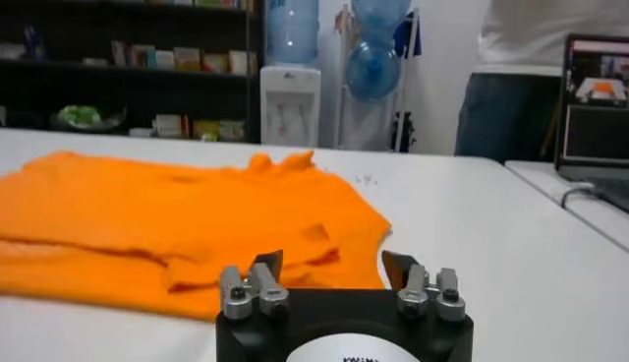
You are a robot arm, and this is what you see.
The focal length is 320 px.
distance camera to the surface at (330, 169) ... 57.2 centimeters.
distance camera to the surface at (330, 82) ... 191.3 centimeters.
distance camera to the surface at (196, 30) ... 182.9 centimeters.
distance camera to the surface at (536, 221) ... 42.8 centimeters.
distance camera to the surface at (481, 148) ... 89.5 centimeters.
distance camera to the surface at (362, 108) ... 197.8 centimeters.
